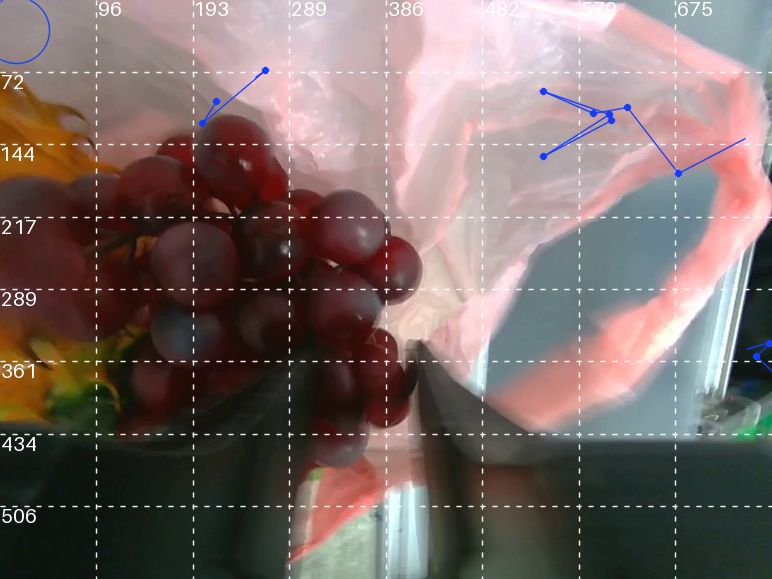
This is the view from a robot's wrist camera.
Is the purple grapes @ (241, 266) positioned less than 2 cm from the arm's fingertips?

No

